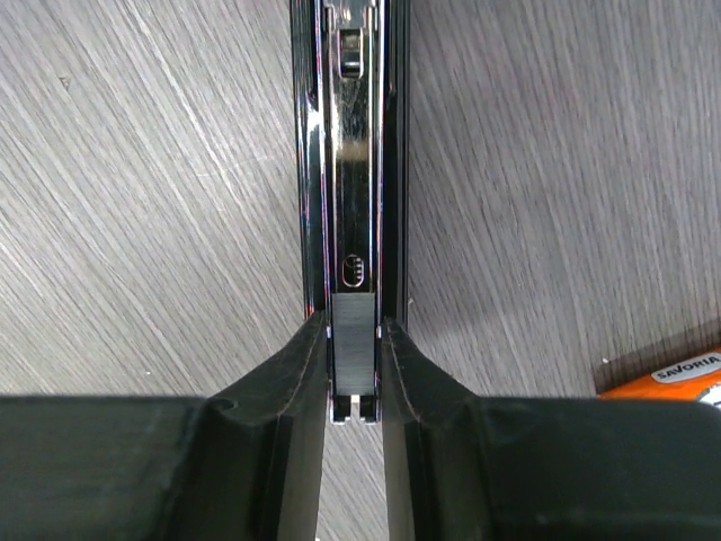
- Is the distance from the camera to the spot at (515, 168) greater than the distance to the spot at (318, 20)?
[A] Yes
[B] No
- [A]
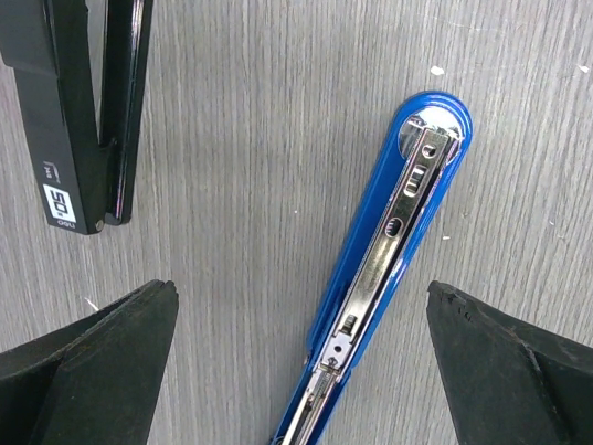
- Is the distance from the camera to the spot at (14, 1) greater than the distance to the spot at (422, 28)?
[A] Yes
[B] No
- [B]
